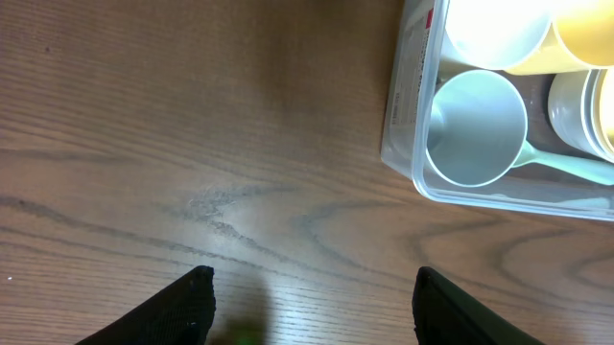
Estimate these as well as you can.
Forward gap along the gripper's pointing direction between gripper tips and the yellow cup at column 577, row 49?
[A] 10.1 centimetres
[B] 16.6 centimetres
[B]
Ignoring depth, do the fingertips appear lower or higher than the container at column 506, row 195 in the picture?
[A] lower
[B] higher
[A]
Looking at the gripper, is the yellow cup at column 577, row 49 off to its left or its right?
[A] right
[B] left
[A]
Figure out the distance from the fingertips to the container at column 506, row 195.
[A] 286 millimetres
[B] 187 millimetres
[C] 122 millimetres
[B]
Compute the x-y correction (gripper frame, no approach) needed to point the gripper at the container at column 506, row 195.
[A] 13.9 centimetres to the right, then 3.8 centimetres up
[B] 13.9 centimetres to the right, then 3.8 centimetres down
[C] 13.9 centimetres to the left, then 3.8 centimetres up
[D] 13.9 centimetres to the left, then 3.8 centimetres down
[B]
